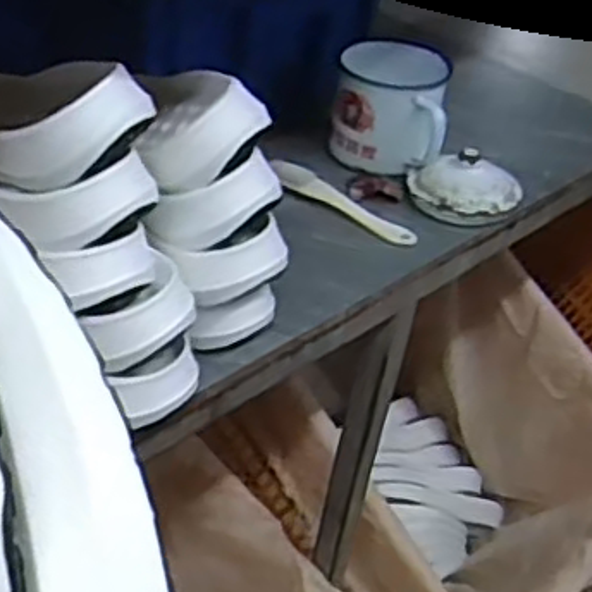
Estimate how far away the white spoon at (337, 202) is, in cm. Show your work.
Edge pixels: (271, 164), (416, 242)
Physical span across the view ~ 14.5 cm
Span in the image = sqrt((416 - 271)**2 + (242 - 164)**2) = 165 px
Focal length ~ 970 px
Depth = focal length * physical span / span in the image = 970 * 14.5 / 165 = 85.2 cm
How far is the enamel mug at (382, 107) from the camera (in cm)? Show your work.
Edge pixels: (389, 39), (389, 176)
Physical span across the view ~ 12.8 cm
Span in the image = 176 - 39 = 137 px
Depth = focal length * physical span / span in the image = 970 * 12.8 / 137 = 90.6 cm
